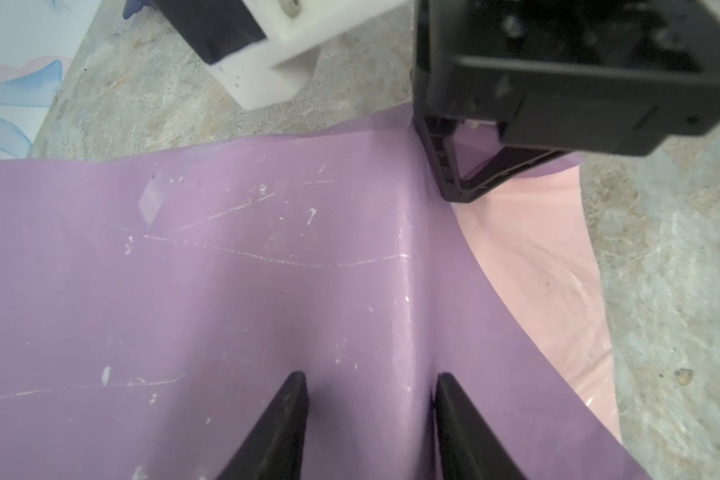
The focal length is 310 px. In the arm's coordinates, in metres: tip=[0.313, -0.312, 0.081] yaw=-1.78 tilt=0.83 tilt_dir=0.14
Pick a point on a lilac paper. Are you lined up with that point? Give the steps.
Lilac paper: pixel (134, 325)
Where the gripper would land if it went straight down: (371, 390)
Offset right in the picture: about -0.101 m
Offset up in the picture: about 0.017 m
Picture right, in the arm's axes = (cos(yaw), sin(yaw)) = (cos(-1.78), sin(-1.78)) = (-0.208, -0.978)
Picture up, in the arm's axes = (-sin(yaw), cos(yaw)) = (0.978, -0.208)
Move = offset right * picture right + offset up * picture up = -0.101 * (-0.208, -0.978) + 0.017 * (0.978, -0.208) = (0.038, 0.095) m
Goal = tip + move = (0.313, -0.312) + (0.038, 0.095) = (0.351, -0.217) m
Length of the move = sqrt(0.038^2 + 0.095^2) = 0.102 m
Lined up (within 0.02 m)? 0.102 >= 0.02, so no
